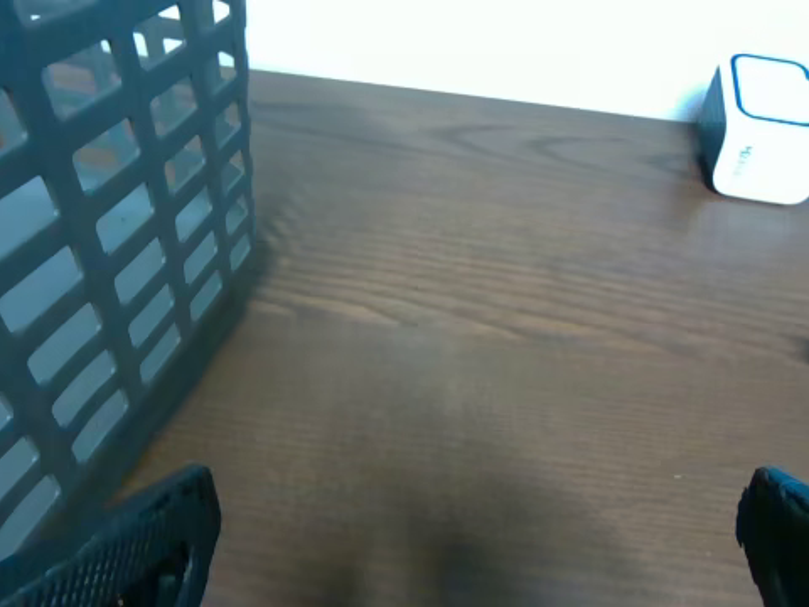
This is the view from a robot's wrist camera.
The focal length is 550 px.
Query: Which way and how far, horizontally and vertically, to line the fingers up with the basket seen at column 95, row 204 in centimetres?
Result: 11.3 centimeters left, 2.8 centimeters up
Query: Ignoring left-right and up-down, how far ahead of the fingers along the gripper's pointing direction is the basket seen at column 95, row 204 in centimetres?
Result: 8.7 centimeters
